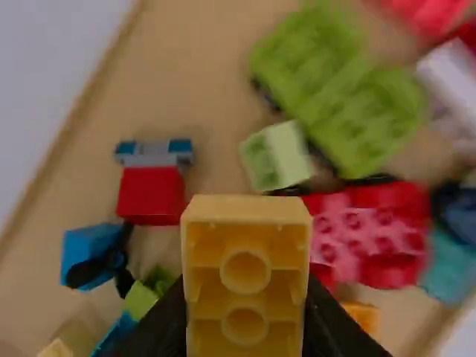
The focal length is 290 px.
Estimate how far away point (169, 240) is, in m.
0.188
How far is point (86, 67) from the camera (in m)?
0.186
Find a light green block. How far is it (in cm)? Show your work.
Location: (275, 155)
Opposite edges: (265, 128), (285, 187)
Apparent size = √((285 - 265)² + (187 - 128)²) = 62 px
Real size ≈ 3.1 cm
Distance = focal length · real size / apparent size = 290 · 3.1 / 62 = 14.5 cm
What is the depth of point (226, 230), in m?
0.074
